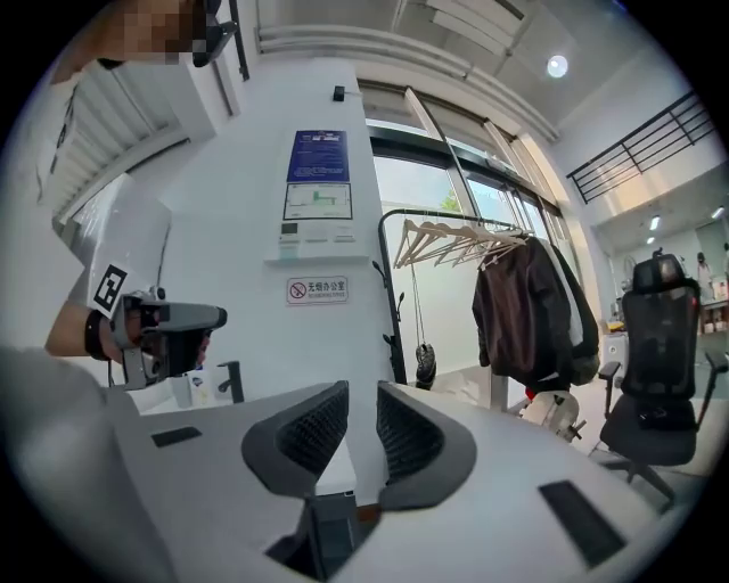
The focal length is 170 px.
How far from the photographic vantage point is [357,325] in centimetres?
68.4

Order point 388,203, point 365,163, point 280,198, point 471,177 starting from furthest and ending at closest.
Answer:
point 471,177, point 388,203, point 365,163, point 280,198

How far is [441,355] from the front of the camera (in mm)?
1015

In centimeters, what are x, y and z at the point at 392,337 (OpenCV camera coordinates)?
(10.2, 16.1, 62.5)

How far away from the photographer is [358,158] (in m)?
0.790

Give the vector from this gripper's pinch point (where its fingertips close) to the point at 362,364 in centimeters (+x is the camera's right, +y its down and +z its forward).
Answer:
(-0.2, 22.7, 54.8)

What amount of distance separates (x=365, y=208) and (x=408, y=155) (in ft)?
3.871

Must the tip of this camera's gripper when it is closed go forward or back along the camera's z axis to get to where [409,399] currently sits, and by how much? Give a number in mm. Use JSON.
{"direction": "back", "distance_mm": 28}

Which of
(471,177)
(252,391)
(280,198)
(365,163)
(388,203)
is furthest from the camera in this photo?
(471,177)

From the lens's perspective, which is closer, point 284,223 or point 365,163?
point 284,223

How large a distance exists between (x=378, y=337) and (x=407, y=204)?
43.95 inches

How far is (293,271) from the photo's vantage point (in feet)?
2.225

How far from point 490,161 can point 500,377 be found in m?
2.362

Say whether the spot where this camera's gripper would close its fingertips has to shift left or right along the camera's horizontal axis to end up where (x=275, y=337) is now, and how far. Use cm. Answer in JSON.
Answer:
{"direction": "left", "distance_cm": 34.6}

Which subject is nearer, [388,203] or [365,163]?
[365,163]

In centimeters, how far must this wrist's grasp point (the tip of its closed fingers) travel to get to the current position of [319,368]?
59.5

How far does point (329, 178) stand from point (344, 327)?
70.5 centimetres

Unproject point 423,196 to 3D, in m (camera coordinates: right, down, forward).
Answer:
(0.509, -0.859, 1.345)

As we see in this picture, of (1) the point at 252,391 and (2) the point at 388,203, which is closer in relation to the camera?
(1) the point at 252,391

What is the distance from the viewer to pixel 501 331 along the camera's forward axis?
80.2cm

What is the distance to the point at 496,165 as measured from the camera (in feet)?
4.930

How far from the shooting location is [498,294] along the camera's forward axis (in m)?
0.839

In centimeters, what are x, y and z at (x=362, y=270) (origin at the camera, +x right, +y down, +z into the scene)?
(-1.0, -10.2, 72.4)

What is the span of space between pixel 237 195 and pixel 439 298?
1.253 meters

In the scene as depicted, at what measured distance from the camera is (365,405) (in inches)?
24.38

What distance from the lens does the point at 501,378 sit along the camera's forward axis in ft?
3.521

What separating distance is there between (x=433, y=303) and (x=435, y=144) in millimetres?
1622
